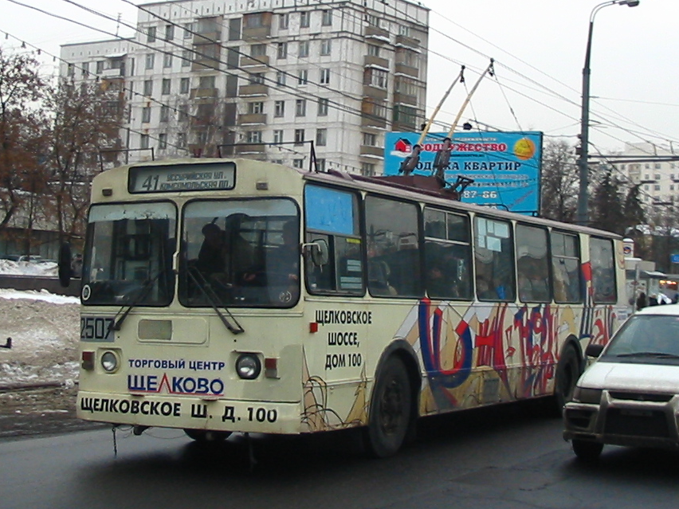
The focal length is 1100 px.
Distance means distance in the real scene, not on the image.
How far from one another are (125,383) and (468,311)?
483 centimetres

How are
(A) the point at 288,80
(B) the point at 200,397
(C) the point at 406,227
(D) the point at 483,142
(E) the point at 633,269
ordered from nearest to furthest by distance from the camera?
(B) the point at 200,397, (C) the point at 406,227, (D) the point at 483,142, (E) the point at 633,269, (A) the point at 288,80

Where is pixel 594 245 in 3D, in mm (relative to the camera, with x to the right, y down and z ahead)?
(4293, -157, 18733)

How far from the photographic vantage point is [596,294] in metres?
18.6

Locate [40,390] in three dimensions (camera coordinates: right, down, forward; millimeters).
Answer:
(-4725, 2146, 17407)

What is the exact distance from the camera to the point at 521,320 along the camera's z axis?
15.4 m

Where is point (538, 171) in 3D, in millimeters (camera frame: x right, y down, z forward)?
(6381, -2675, 35571)

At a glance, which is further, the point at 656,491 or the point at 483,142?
the point at 483,142

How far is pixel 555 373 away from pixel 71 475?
863 cm

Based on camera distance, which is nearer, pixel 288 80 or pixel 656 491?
pixel 656 491

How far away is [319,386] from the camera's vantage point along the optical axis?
33.4 ft

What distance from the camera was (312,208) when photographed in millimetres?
10286

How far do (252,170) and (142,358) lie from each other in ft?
6.73

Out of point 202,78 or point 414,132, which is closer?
point 414,132

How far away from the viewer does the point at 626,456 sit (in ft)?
41.3

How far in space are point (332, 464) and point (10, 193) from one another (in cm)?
4032

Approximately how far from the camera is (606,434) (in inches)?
438

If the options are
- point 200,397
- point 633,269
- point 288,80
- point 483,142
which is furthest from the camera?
point 288,80

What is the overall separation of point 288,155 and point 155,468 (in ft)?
209

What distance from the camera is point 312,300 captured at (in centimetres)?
1009

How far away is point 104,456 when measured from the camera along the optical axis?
11.3 m

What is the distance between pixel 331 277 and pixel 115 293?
82.9 inches

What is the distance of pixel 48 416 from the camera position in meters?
14.6
